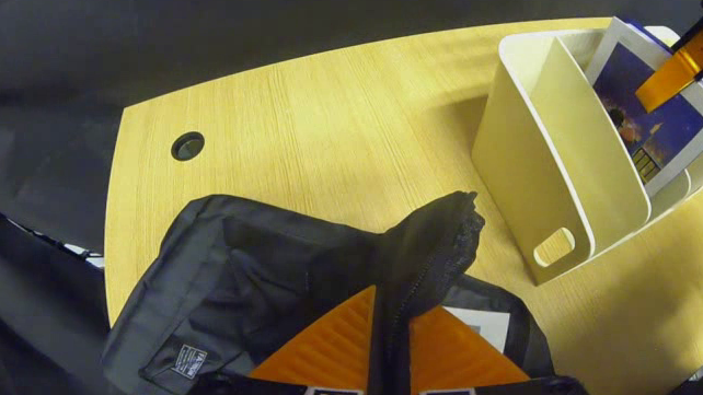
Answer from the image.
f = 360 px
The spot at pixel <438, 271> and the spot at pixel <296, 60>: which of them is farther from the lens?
The spot at pixel <296, 60>.

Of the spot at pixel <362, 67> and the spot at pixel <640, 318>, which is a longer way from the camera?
The spot at pixel <362, 67>.

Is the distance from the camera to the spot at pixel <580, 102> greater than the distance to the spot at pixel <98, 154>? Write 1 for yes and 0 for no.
0

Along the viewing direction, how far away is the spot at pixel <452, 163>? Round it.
45 centimeters.

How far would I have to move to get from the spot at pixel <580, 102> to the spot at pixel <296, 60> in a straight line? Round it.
45 centimeters.

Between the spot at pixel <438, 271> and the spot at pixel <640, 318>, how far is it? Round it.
41 centimeters.

